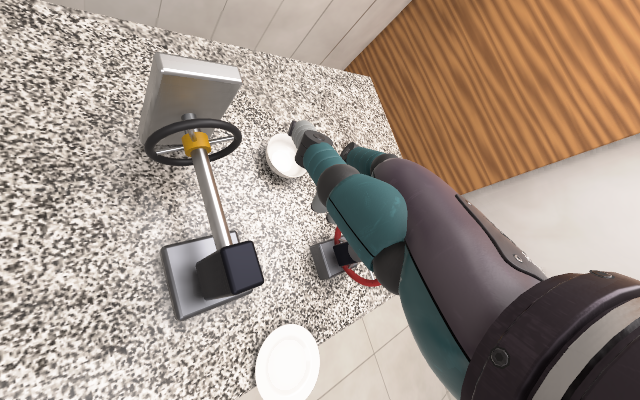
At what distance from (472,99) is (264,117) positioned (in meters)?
1.50

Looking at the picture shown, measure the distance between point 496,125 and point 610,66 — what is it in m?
0.51

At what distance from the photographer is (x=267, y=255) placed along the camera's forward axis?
0.71 m

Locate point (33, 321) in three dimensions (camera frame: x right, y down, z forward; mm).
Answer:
(-446, 189, 435)

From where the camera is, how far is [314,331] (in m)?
0.72

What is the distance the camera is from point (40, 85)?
0.54m

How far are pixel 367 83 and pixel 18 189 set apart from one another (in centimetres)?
120.4

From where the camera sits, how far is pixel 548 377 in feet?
0.16

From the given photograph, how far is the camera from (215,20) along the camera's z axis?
1.60m

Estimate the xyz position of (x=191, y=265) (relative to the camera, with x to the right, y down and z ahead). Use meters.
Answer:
(-0.259, 0.132, 0.563)

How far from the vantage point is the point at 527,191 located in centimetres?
176.2

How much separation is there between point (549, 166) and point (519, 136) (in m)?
0.28

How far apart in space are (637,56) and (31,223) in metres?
2.16

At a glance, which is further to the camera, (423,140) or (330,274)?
(423,140)

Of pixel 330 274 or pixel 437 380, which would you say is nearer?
pixel 330 274

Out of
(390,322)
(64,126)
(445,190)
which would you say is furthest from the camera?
(390,322)

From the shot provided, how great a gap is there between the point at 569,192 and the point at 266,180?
5.894 feet

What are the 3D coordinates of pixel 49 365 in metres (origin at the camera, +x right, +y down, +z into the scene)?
(-0.417, 0.255, 0.430)

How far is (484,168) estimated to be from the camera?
176.2 cm

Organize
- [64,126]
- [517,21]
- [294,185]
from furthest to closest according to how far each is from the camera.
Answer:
[517,21] > [294,185] > [64,126]

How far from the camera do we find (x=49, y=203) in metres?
0.49

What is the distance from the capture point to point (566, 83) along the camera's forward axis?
56.14 inches

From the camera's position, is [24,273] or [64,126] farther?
[64,126]
